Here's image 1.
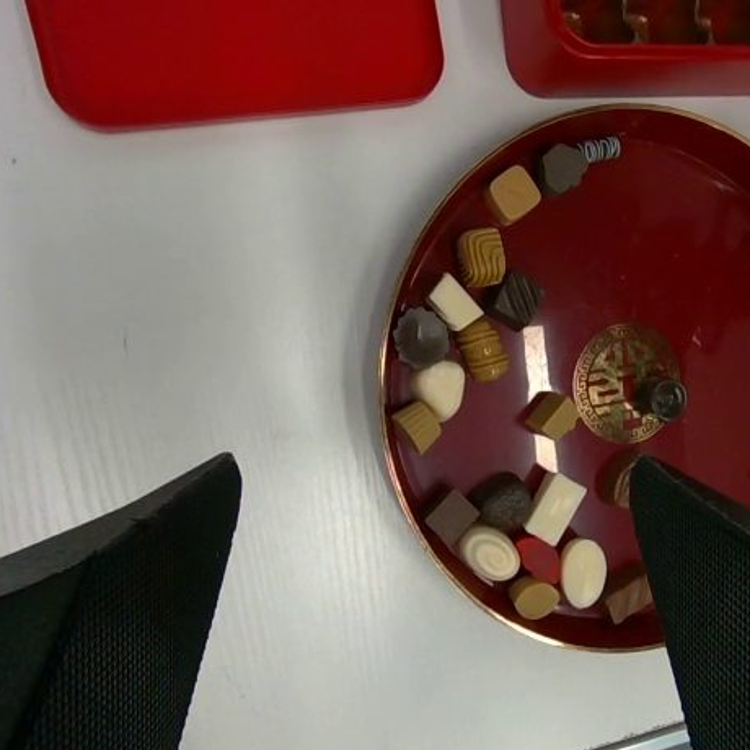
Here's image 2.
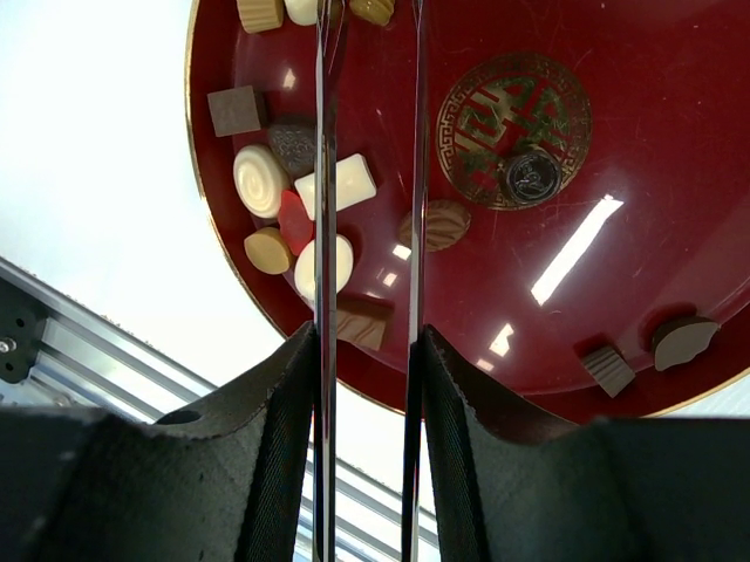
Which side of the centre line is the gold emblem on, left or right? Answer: right
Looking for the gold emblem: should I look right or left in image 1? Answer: right
